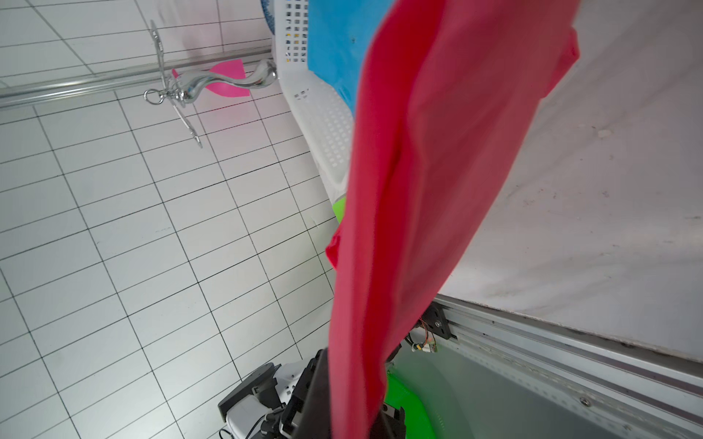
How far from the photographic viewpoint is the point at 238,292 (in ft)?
2.311

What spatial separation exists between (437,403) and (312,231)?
1.822 feet

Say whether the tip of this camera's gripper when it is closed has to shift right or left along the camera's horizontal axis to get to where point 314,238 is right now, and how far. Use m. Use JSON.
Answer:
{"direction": "left", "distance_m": 0.099}

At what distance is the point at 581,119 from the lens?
20.4 centimetres

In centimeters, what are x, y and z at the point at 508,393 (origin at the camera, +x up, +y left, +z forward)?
(-25.9, -26.1, 39.3)

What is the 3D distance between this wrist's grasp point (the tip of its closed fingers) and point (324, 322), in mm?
741

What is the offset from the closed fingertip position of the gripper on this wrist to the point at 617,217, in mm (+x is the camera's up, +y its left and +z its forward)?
(53, -228, 111)

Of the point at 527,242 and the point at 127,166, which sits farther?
the point at 127,166

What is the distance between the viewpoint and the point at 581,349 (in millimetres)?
277

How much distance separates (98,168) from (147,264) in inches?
9.95

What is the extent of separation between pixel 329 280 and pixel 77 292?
624 millimetres

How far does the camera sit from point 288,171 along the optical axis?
791 millimetres

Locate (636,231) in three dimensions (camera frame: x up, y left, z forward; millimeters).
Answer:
(-9, -237, 199)

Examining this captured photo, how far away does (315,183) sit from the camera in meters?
0.820

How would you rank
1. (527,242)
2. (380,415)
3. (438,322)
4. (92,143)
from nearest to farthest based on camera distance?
(380,415), (527,242), (438,322), (92,143)

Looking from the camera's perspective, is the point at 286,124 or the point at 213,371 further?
the point at 286,124

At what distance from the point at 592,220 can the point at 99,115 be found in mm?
975

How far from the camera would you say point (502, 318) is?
352 millimetres

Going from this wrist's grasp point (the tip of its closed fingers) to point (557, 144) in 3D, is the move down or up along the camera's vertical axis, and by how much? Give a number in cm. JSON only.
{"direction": "up", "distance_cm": 11.4}

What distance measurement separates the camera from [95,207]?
1.992 ft

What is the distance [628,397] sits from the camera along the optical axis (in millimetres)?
248

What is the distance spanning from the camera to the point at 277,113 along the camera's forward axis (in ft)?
2.607

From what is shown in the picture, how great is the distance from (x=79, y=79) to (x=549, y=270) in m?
1.005

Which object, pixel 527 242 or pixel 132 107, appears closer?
pixel 527 242

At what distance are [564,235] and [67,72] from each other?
38.95 inches

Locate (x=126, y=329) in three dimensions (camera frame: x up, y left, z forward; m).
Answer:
(-0.252, 0.539, 0.606)

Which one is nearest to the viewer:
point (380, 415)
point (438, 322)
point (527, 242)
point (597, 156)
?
point (380, 415)
